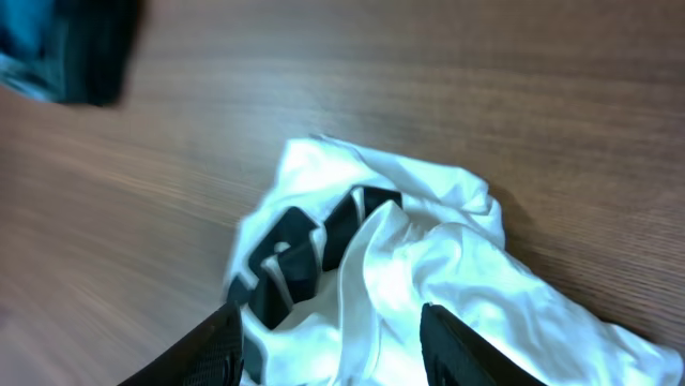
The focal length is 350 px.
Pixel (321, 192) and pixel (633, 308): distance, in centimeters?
approximately 18 centimeters
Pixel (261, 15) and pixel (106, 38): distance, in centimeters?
approximately 19 centimeters
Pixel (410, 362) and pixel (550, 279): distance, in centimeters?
approximately 10 centimeters
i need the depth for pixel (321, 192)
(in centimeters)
approximately 22 centimeters
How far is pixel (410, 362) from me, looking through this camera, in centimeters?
approximately 16 centimeters
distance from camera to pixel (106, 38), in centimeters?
approximately 37 centimeters
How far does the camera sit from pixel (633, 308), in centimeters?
approximately 18 centimeters
